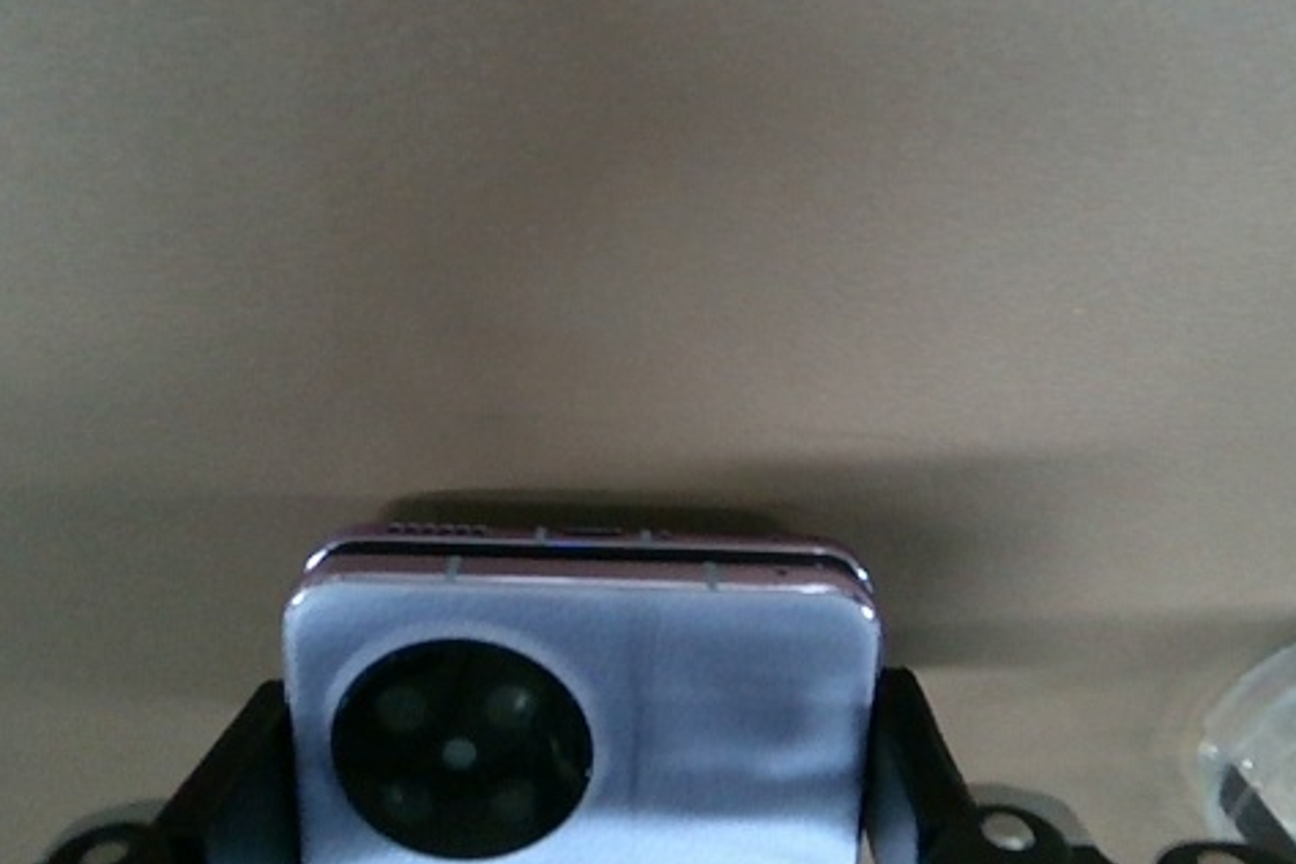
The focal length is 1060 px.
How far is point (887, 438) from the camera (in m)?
0.136
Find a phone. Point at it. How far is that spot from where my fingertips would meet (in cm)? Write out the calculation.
Where the fingertips would meet: at (587, 703), depth ≈ 16.4 cm
Phone: at (583, 756), depth ≈ 13.5 cm
Ahead = object depth − fingertip depth = 13.5 − 16.4 = -2.9 cm
Right of the fingertips ≈ 0.1 cm
Down from the fingertips ≈ -0.4 cm
Total distance = √(ahead² + right² + down²) = √((-2.9)² + 0.1² + (-0.4)²) = 2.9 cm
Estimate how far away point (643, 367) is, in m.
0.131
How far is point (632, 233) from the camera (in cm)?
12.1
